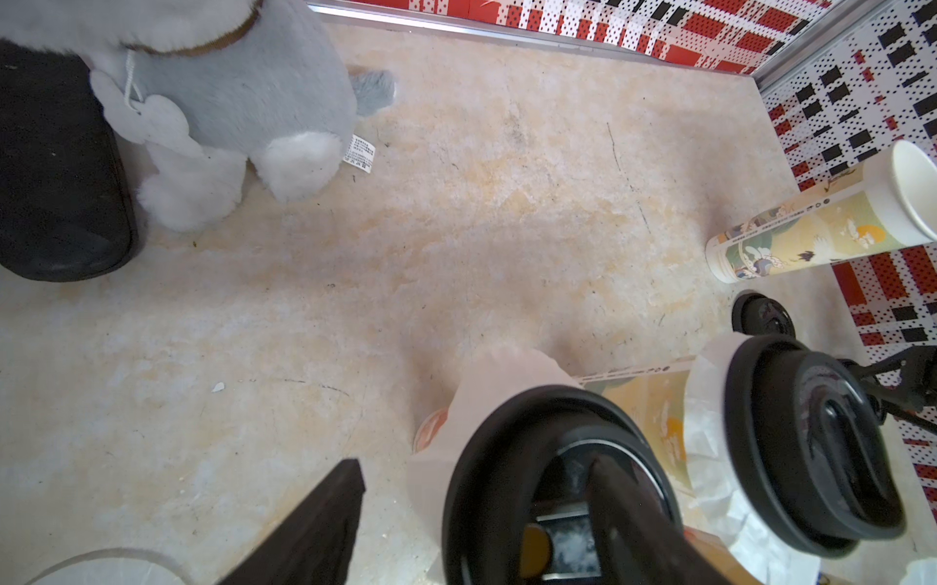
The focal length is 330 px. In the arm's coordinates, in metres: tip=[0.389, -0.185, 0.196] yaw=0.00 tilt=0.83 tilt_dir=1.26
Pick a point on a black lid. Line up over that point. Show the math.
Black lid: at (808, 454)
Where the gripper would land: (463, 468)
Gap right in the picture: about 0.136 m
Gap up in the picture: about -0.001 m
Picture right, in the arm's axes = (cos(yaw), sin(yaw)) = (cos(0.00), sin(0.00)) = (1.000, 0.000)
Picture up, in the arm's axes = (-sin(yaw), cos(yaw)) = (0.000, 1.000)
Move = gap right * picture right + gap up * picture up = 0.136 * (1.000, 0.000) + (-0.001) * (0.000, 1.000) = (0.136, -0.001) m
New position = tip + move = (0.389, -0.185) + (0.136, -0.001) = (0.525, -0.186) m
Length of the move = sqrt(0.136^2 + (-0.001)^2) = 0.136 m
Lined up before moving (within 0.02 m)? 0.136 >= 0.02, so no
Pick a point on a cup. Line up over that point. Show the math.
Cup: at (864, 214)
Where the gripper would land: (463, 468)
Gap right in the picture: about 0.367 m
Gap up in the picture: about 0.161 m
Picture right, in the arm's axes = (cos(yaw), sin(yaw)) = (cos(0.00), sin(0.00)) = (1.000, 0.000)
Picture up, in the arm's axes = (-sin(yaw), cos(yaw)) = (0.000, 1.000)
Move = gap right * picture right + gap up * picture up = 0.367 * (1.000, 0.000) + 0.161 * (0.000, 1.000) = (0.367, 0.161) m
New position = tip + move = (0.389, -0.185) + (0.367, 0.161) = (0.756, -0.024) m
Length of the move = sqrt(0.367^2 + 0.161^2) = 0.401 m
Lined up before moving (within 0.02 m)? 0.401 >= 0.02, so no
